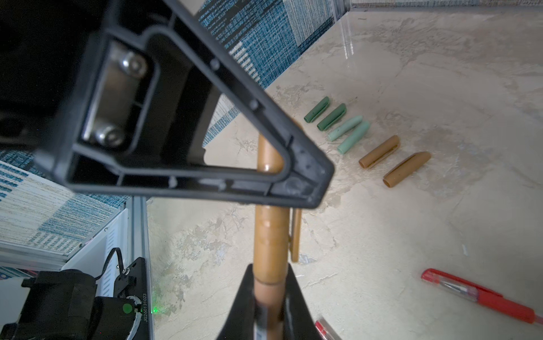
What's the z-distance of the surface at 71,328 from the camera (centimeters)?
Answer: about 23.0 centimeters
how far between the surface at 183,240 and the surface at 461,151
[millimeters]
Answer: about 437 millimeters
